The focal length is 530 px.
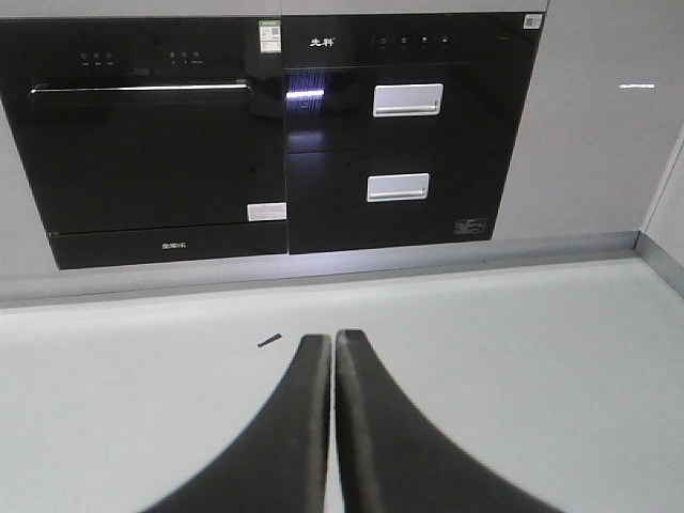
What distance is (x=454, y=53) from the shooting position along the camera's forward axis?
3.947 ft

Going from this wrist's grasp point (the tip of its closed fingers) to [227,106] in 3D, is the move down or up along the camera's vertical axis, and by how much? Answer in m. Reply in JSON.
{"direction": "up", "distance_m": 0.317}

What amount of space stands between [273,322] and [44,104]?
0.73m

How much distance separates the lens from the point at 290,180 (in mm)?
1324

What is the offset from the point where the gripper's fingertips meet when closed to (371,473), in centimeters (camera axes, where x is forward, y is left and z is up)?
(-5.5, -0.5, 0.0)

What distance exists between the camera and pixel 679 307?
146.1 centimetres

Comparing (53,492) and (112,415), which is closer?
(53,492)

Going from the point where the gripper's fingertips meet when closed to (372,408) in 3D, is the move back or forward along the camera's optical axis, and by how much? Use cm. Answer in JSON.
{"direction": "back", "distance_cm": 3.8}

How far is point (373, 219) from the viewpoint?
144.0cm

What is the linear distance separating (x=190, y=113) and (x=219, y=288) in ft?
1.73

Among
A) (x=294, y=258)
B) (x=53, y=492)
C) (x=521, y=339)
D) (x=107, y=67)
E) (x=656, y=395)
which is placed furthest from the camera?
(x=294, y=258)

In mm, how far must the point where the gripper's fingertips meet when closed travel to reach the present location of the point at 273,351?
1223

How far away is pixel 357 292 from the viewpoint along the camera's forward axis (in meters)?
1.50

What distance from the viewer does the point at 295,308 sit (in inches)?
56.71

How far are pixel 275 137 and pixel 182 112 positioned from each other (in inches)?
8.49

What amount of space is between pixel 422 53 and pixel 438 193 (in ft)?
1.27

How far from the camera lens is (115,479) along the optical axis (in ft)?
3.37

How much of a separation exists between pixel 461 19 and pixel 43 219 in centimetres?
107.1

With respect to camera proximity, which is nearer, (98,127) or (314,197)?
(98,127)

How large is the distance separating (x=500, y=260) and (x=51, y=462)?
126.0cm

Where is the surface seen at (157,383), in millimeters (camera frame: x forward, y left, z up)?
(1218, 394, -343)

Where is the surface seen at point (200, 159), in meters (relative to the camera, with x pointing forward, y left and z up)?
(1.250, 0.305, 0.176)

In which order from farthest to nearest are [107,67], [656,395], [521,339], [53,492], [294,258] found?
[294,258] > [521,339] > [656,395] > [107,67] > [53,492]

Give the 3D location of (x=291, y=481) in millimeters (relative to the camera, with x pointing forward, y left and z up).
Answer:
(64, 5, -30)

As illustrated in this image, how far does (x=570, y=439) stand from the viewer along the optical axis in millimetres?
1116

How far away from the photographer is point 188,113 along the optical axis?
46.49 inches

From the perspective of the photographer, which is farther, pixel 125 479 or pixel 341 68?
pixel 341 68
